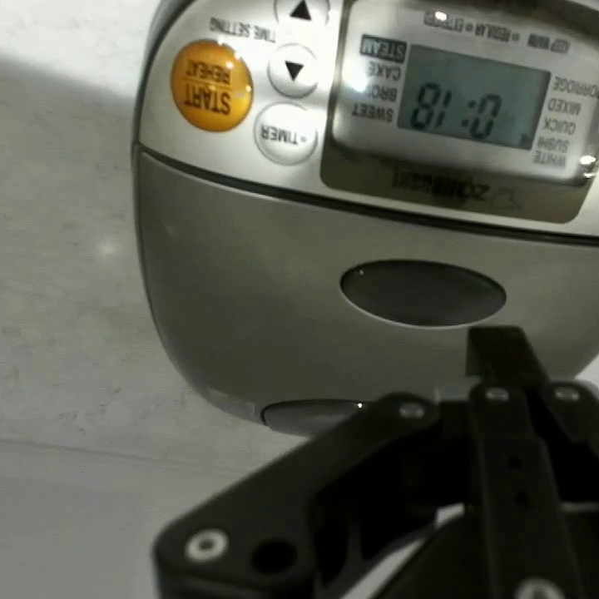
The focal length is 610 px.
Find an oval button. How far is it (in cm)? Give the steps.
Pixel: (423, 294)
Edges: (340, 288), (506, 299)
Size in the image = sqrt((506 - 340)**2 + (299 - 288)**2) = 166 px
Actual size ~ 6.1 cm
Distance = focal length * actual size / size in the image = 610 * 6.1 / 166 = 22.4 cm
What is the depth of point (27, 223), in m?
0.524
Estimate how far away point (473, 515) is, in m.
0.091
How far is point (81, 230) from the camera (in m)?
0.529
